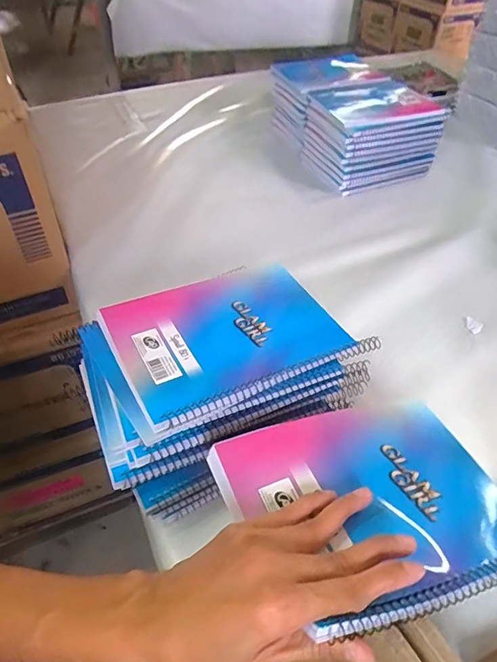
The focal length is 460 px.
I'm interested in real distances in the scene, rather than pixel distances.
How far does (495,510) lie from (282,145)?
85.6 centimetres

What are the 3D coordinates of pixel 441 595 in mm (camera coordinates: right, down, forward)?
(110, 151, 266)

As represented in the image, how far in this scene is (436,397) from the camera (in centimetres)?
52.7

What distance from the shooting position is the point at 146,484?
388 mm

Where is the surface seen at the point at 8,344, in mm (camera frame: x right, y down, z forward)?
(-365, 21, 706)

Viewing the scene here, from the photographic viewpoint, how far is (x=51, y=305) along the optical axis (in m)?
0.709

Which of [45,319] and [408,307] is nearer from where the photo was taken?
[408,307]

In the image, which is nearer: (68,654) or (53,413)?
(68,654)

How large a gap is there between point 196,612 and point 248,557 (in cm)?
3.6

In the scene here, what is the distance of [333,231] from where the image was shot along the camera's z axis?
2.534 feet

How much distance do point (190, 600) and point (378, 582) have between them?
99 mm

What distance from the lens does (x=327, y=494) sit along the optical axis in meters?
0.303

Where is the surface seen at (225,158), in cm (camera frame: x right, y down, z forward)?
(-4.6, -34.9, 93.6)

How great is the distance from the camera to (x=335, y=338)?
0.420 meters

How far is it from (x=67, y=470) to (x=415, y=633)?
0.882 m

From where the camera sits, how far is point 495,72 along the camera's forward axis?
3.276 ft

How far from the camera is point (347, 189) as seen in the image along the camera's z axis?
848 millimetres

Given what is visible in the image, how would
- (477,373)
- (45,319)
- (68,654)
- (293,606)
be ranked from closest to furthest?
(293,606) → (68,654) → (477,373) → (45,319)

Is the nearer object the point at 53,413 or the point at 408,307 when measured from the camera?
the point at 408,307

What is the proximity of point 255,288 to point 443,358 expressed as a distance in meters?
0.262

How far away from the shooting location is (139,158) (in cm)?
96.7

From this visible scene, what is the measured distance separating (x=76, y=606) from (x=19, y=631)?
35 millimetres

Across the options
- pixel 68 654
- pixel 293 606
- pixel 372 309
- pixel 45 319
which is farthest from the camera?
pixel 45 319
